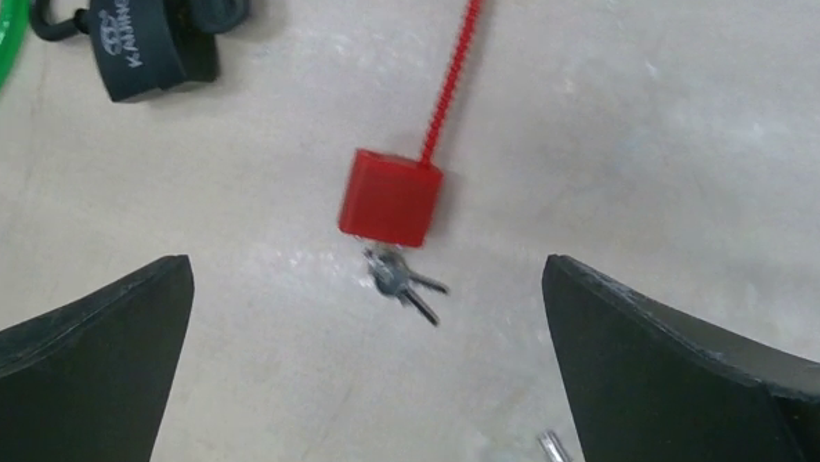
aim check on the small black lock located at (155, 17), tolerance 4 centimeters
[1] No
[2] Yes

[1] No

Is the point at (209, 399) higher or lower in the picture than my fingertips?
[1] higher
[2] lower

[2] lower

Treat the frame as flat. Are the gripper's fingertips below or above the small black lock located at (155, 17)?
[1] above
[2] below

[2] below

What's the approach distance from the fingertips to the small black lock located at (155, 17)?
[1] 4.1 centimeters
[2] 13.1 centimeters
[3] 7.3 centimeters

[2] 13.1 centimeters

